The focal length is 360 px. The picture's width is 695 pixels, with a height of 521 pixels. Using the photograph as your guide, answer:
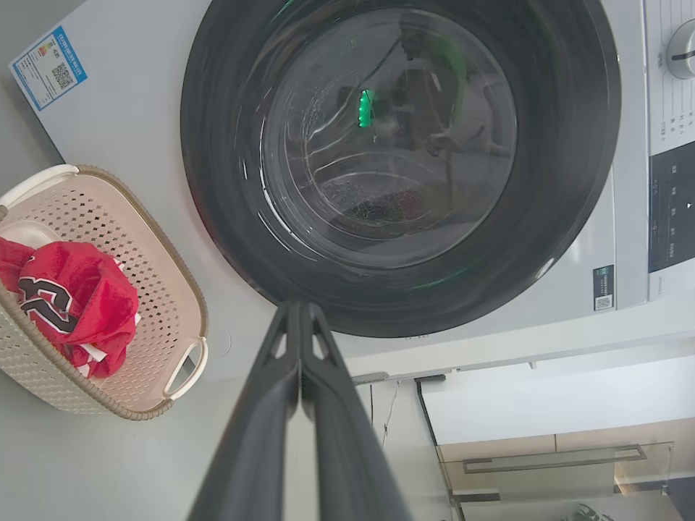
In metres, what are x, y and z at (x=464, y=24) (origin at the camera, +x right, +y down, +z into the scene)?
(0.110, -0.225, 0.357)

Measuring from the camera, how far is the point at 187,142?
0.40 meters

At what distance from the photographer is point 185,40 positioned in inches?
14.68

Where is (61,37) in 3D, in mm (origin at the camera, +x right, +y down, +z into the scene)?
(-329, -261, 376)

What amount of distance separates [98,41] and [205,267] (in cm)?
29.2

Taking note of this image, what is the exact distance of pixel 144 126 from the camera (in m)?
0.41

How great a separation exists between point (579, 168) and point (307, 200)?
11.26 inches

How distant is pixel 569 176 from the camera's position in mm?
340

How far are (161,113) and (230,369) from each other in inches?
15.29

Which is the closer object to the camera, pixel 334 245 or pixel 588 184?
pixel 588 184

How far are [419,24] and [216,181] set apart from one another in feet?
0.90

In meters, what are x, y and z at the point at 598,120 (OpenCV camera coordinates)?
(0.206, -0.116, 0.318)

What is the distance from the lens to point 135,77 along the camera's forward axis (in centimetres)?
39.0

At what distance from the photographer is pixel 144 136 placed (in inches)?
16.29

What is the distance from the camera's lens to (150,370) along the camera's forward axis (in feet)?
1.31

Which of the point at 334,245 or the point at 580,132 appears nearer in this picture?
the point at 580,132

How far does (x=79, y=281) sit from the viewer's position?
32.4 centimetres

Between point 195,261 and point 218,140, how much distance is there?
6.75 inches

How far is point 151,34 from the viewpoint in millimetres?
372

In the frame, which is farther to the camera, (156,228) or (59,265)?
(156,228)

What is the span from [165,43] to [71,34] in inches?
4.68
